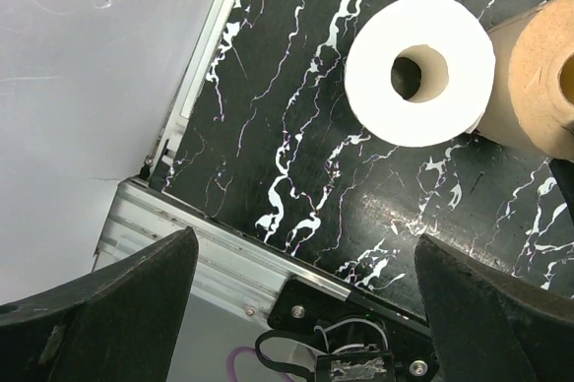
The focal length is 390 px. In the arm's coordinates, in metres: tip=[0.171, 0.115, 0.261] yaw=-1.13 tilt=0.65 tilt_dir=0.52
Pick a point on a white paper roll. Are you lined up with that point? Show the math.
White paper roll: at (429, 30)
Spot straight below the gripper: (322, 153)
Gap right in the image ≈ 0.075 m
Gap up in the image ≈ 0.101 m
Image right, in the arm's axes = (cos(yaw), sin(yaw)) = (cos(-1.13), sin(-1.13)) = (0.427, -0.904)
Image up, in the arm's axes = (-sin(yaw), cos(yaw)) = (0.904, 0.427)
Move = gap right * image right + gap up * image up = 0.075 * (0.427, -0.904) + 0.101 * (0.904, 0.427) = (0.123, -0.025) m
Target = tip + move = (0.171, 0.115) + (0.123, -0.025) = (0.294, 0.090) m
Distance to move = sqrt(0.123^2 + (-0.025)^2) = 0.126 m
Lined up (within 0.02 m)? 0.126 >= 0.02, so no
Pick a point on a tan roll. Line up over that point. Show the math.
Tan roll: at (563, 53)
Spot straight below the gripper: (322, 153)
Gap right in the image ≈ 0.164 m
Gap up in the image ≈ 0.084 m
Image right, in the arm's axes = (cos(yaw), sin(yaw)) = (cos(-1.13), sin(-1.13)) = (0.427, -0.904)
Image up, in the arm's axes = (-sin(yaw), cos(yaw)) = (0.904, 0.427)
Move = gap right * image right + gap up * image up = 0.164 * (0.427, -0.904) + 0.084 * (0.904, 0.427) = (0.146, -0.112) m
Target = tip + move = (0.171, 0.115) + (0.146, -0.112) = (0.317, 0.003) m
Distance to move = sqrt(0.146^2 + (-0.112)^2) = 0.184 m
Lined up before the move (within 0.02 m)? 0.184 >= 0.02, so no
